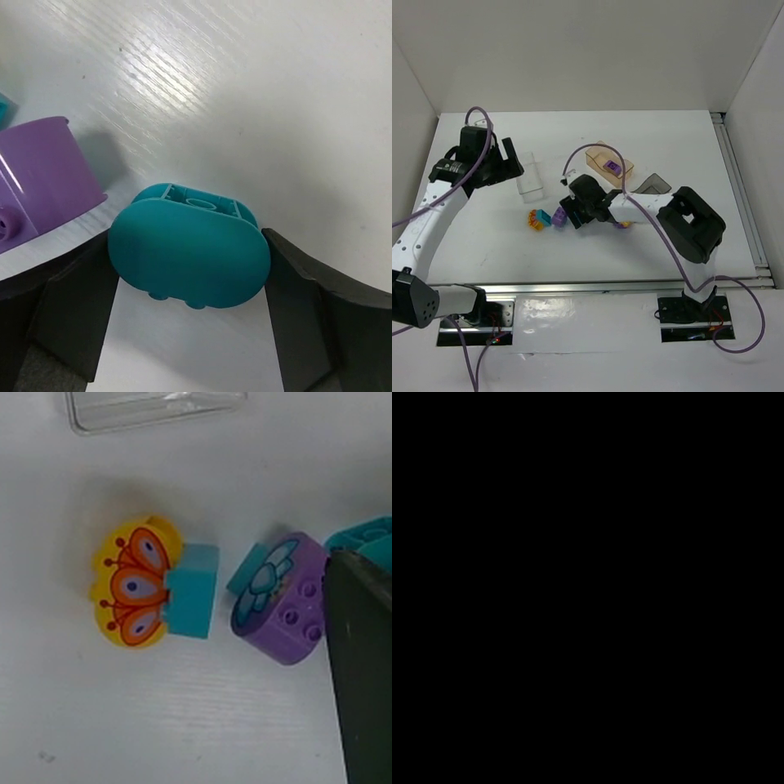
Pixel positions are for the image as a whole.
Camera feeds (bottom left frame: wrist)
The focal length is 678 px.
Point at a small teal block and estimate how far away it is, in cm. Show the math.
Location: (193, 592)
Opposite edges: (168, 587), (215, 592)
Size in pixels = sqrt((215 - 168)^2 + (592 - 587)^2) = 47 px
Actual size ≈ 2.2 cm
Distance = focal length * actual size / size in pixels = 678 * 2.2 / 47 = 31.7 cm
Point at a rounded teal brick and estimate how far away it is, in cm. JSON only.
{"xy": [385, 546], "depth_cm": 36.0}
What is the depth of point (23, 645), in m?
0.356
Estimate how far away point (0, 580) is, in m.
0.348
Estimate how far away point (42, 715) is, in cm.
36.5
